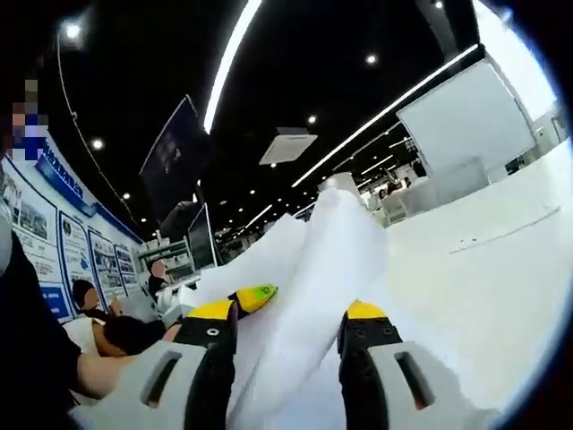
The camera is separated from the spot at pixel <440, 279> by 208mm.
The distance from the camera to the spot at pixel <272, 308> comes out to 200mm.
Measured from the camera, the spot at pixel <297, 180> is 5431mm away.
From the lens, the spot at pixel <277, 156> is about 3522mm away.
